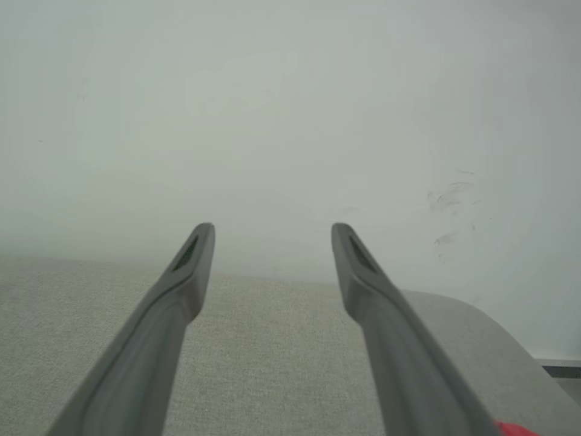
**quick check: the point at (x=548, y=304) or the point at (x=154, y=114) closer to cam?**
The point at (x=154, y=114).

**How far back from the lens is the point at (x=88, y=29)? In centimeters, please.**
49.1 centimetres.

**Along the viewing direction, how far away is the point at (x=539, y=26)? In centimeters, please.**
51.0 centimetres.

**How far would I have to move to get from the point at (x=88, y=29) to the point at (x=200, y=67) in a straight line? In centimeters, please.**
21.0 centimetres.

**What's the camera's distance to the point at (x=497, y=42)? In centimeters, please.**
51.8 centimetres.

